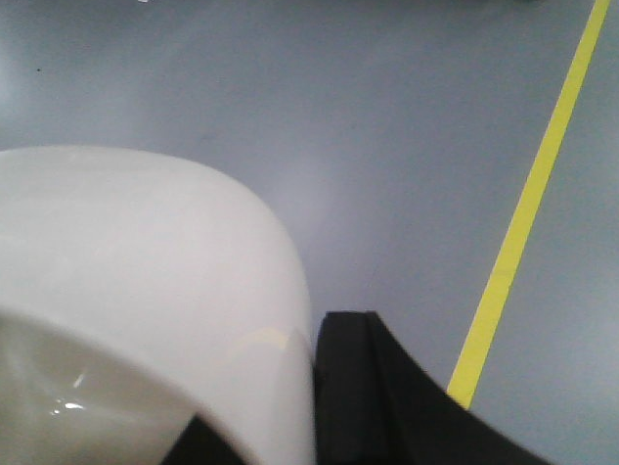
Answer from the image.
Tell me the distance from the viewpoint to pixel x=409, y=150. I need it in feet. Leave out the unit. 5.0
Is the white bin at x=145, y=252 nearer the camera than pixel x=284, y=29 is? Yes or no? Yes.
Is pixel x=591, y=310 nearer the camera than pixel x=54, y=316 is? Yes or no? No.
How far does the camera sit from pixel x=413, y=301? I need it in feet. Leave out the unit. 3.9
distance from camera to pixel x=415, y=290? I need it in feet. Leave out the unit. 4.0
the depth at pixel x=365, y=150? I need it in feet. Leave out the unit. 5.1
Estimate how far the white bin at x=145, y=252 lies from pixel x=365, y=150 in the physical scene. I need it in feet. Leave out the unit. 4.9
Q: distance between pixel x=54, y=316 and pixel x=413, y=301? I need it in feet. Leave out the unit. 3.8
